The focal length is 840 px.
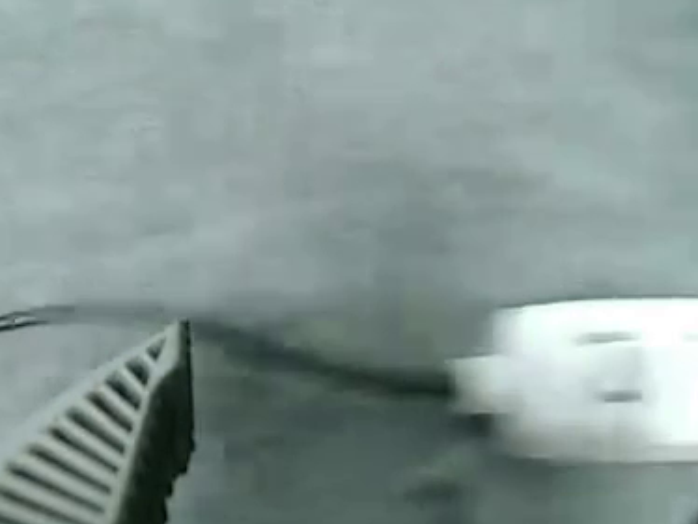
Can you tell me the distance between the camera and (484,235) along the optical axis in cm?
19.9

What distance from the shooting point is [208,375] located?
0.17 meters

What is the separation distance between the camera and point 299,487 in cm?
16.7

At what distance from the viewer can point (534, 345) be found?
17.3 centimetres

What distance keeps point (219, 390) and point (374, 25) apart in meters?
0.11

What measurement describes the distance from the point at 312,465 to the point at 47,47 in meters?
0.12

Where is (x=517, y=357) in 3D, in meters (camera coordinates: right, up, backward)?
(0.033, -0.019, -0.171)

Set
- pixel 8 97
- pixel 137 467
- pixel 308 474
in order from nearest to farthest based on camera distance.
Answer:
pixel 137 467 → pixel 308 474 → pixel 8 97

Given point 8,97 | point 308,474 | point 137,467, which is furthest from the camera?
point 8,97

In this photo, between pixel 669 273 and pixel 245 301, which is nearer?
pixel 245 301

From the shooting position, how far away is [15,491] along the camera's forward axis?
3.50 inches

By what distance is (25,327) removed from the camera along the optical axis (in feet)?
0.56

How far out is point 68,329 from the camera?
0.565 ft

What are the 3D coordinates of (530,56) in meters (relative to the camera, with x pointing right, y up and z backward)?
(0.048, 0.055, -0.225)

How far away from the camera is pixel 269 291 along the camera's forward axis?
18.3 cm

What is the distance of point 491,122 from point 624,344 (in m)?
0.07

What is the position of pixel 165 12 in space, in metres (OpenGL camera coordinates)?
(-0.048, 0.065, -0.211)

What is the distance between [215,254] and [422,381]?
0.171ft

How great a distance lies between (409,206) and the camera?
0.20 metres

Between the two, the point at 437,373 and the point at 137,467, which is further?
the point at 437,373

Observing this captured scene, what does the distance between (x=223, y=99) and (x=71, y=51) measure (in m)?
0.04

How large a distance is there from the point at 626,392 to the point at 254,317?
0.07 meters
